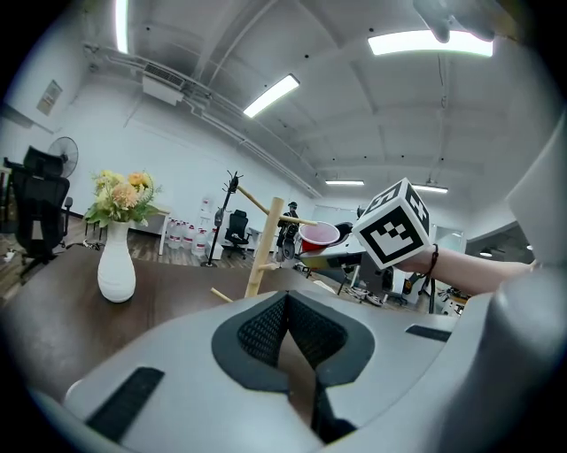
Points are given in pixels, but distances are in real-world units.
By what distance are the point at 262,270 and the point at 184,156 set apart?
3355 mm

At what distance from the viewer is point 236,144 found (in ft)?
10.043

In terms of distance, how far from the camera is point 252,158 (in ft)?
11.368

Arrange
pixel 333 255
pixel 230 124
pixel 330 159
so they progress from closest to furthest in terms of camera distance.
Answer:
pixel 333 255, pixel 230 124, pixel 330 159

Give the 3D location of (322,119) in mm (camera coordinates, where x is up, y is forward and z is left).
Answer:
(2464, 2594, -897)

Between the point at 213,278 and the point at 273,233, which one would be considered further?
the point at 213,278

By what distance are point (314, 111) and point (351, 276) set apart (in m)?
4.559

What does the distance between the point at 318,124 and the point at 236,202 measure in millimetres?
2871

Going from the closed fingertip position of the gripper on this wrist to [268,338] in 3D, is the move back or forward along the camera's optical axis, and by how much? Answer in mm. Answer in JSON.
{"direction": "back", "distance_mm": 35}

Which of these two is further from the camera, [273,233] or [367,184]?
[367,184]

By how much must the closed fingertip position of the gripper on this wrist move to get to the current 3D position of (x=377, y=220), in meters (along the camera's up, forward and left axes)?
(0.058, 0.009, -0.086)

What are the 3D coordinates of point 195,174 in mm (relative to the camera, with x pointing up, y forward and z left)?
(1117, 2552, 1978)

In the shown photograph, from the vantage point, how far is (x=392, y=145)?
97.09 inches

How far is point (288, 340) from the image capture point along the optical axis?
0.292 m

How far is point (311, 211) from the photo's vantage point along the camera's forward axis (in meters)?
5.621

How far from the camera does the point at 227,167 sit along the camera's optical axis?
3.025 m

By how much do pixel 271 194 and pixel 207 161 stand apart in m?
2.042

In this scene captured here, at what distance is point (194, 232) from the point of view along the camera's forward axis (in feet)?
7.943

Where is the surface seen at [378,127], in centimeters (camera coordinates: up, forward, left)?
(213.8, 218.9, -206.6)

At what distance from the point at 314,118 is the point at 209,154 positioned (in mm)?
2594

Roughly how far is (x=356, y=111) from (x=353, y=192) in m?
2.961

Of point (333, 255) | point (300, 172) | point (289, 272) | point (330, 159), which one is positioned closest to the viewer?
point (333, 255)

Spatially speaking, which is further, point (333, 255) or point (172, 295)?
point (172, 295)

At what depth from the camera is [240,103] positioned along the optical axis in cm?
230.0

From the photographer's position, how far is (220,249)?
241.9 cm

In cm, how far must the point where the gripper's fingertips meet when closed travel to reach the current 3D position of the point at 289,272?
81.2

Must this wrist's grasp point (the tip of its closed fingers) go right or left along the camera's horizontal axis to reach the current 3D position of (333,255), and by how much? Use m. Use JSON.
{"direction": "right", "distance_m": 0.060}
